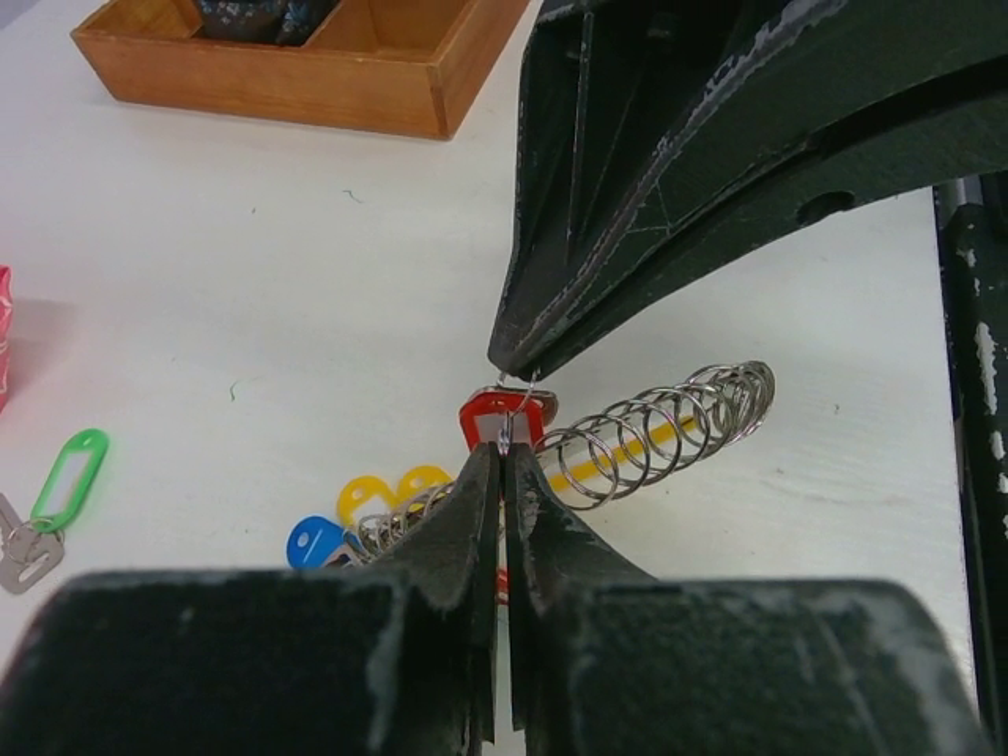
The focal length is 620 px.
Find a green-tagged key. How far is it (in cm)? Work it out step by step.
Pixel: (74, 468)
Edges: (45, 531), (94, 430)
Size in the image = √((94 - 45)² + (531 - 430)²) = 112 px
Physical size ≈ 4.7 cm
Depth = focal length × physical size / size in the image = 620 × 4.7 / 112 = 26.0 cm
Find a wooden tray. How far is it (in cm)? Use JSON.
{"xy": [394, 66], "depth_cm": 33.9}
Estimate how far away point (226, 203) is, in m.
0.360
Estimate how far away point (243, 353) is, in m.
0.297
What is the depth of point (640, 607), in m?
0.032
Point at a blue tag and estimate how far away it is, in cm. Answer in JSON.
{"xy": [317, 536], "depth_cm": 23.9}
